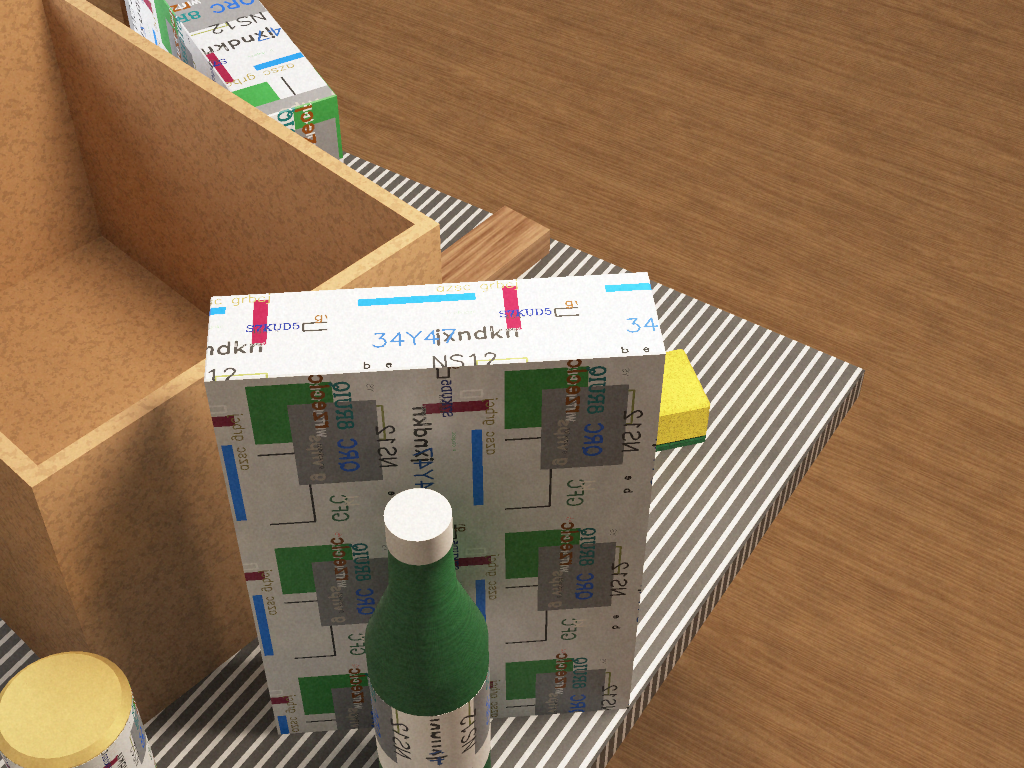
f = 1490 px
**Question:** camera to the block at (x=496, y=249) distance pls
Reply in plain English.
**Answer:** Along the camera's viewing axis, the block at (x=496, y=249) is 109.5 centimetres out.

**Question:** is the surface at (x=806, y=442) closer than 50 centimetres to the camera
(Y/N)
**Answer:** N.

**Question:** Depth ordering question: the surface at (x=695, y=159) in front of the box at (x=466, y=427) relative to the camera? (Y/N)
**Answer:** N.

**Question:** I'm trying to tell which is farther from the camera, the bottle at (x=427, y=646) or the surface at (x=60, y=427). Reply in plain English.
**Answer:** In this photo, of the bottle at (x=427, y=646) and the surface at (x=60, y=427), the more distant one is the surface at (x=60, y=427).

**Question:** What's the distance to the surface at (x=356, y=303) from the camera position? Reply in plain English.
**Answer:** The distance between the camera and the surface at (x=356, y=303) comes out to 66.9 centimetres.

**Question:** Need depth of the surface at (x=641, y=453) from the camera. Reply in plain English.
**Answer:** The image puts the surface at (x=641, y=453) at a depth of 69.4 centimetres.

